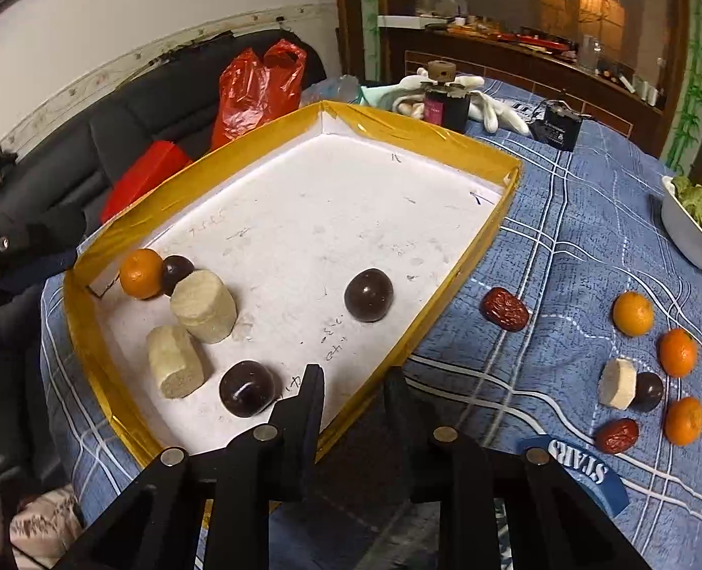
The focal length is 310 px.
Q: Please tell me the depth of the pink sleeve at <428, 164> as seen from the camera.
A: The camera can't see the pink sleeve from here.
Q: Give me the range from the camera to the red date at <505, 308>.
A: 0.163 meters or so.
